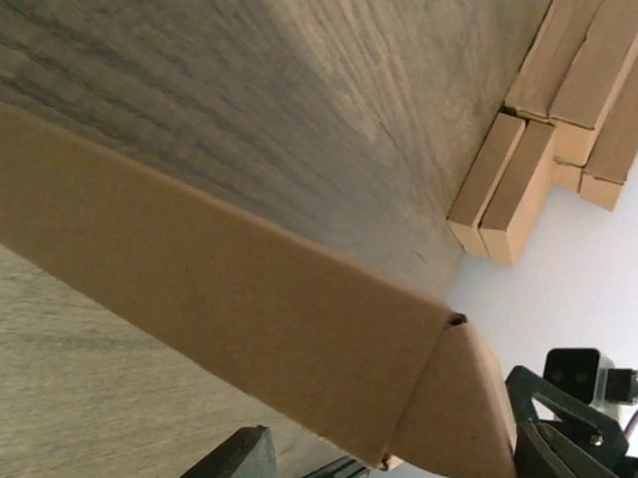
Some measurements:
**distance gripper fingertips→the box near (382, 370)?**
1.9 centimeters

